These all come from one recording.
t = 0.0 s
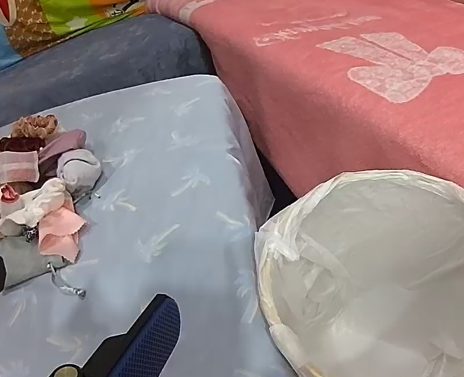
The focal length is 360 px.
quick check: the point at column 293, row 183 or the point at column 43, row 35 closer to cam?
The point at column 293, row 183 sits closer.
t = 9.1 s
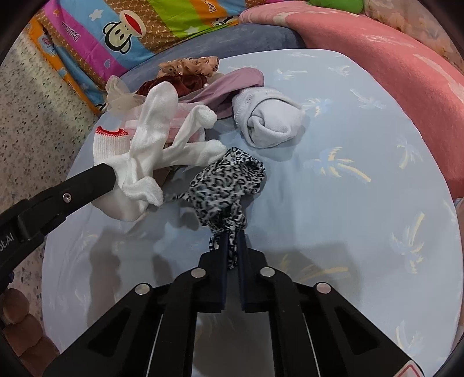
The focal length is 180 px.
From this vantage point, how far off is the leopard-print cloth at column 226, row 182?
Approximately 12.1 cm.
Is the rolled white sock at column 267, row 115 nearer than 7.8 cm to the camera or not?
no
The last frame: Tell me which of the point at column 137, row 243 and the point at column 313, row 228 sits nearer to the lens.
The point at column 313, row 228 is closer to the camera.
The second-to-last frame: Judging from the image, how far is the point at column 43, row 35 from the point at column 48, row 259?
Around 92.6 cm, point to point.
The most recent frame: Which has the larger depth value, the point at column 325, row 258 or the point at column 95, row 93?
That would be the point at column 95, row 93.
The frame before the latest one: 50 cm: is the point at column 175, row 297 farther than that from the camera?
no
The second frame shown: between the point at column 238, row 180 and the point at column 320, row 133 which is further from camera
The point at column 320, row 133.
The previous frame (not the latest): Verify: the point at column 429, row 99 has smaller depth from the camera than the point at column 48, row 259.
no
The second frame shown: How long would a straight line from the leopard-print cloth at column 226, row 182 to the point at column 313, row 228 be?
6.8 cm or so.
